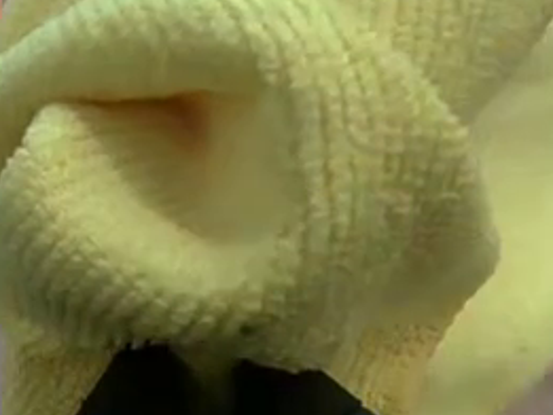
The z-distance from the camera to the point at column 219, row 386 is 88 mm.
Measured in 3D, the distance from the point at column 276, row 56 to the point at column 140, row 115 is 20 mm.
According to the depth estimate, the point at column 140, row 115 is 87 mm from the camera.
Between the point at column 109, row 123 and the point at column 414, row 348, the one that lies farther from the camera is the point at column 414, row 348.
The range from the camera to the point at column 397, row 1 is 91 mm.
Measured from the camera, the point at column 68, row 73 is 83 mm away.
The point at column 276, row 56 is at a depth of 79 mm.
